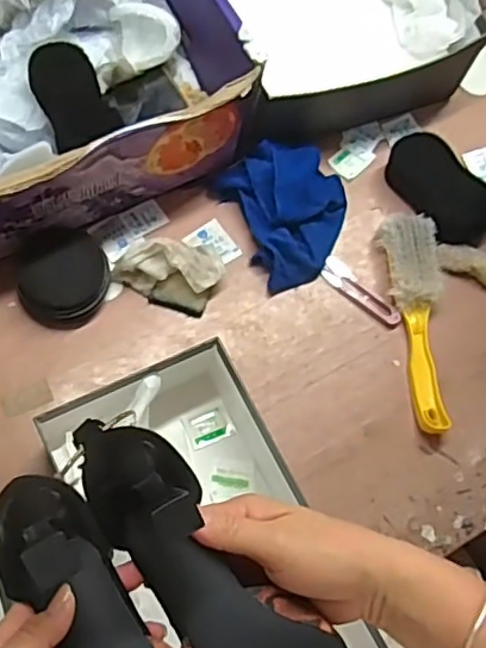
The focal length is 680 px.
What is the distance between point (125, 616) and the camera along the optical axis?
35.0 centimetres

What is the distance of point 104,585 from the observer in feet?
1.17

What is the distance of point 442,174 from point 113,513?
0.56 meters

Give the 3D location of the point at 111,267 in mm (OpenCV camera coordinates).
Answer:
(-136, -57, 697)

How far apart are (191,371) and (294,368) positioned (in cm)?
10.8

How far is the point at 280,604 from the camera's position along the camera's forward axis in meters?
0.37

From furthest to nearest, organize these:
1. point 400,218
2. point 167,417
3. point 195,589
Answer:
point 400,218
point 167,417
point 195,589

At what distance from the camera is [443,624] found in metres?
0.37

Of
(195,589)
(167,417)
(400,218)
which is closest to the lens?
(195,589)

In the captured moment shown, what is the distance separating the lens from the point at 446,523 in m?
0.66

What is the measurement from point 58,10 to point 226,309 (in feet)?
1.10

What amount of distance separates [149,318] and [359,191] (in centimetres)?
28.3

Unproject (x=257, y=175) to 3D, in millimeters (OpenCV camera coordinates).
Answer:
(12, -152, 738)

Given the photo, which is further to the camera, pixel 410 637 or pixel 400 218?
pixel 400 218

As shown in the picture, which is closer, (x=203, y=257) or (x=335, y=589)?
(x=335, y=589)

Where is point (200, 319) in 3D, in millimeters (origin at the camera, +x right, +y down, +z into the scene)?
(-46, -3, 710)

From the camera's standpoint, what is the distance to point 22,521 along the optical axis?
365 mm

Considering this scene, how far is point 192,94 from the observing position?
71.4 cm

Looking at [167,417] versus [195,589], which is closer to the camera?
[195,589]

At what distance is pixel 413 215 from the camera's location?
2.492 ft

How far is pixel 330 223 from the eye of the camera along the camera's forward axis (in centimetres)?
75.9

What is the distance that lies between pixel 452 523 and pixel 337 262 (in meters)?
0.28

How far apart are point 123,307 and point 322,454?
247 mm
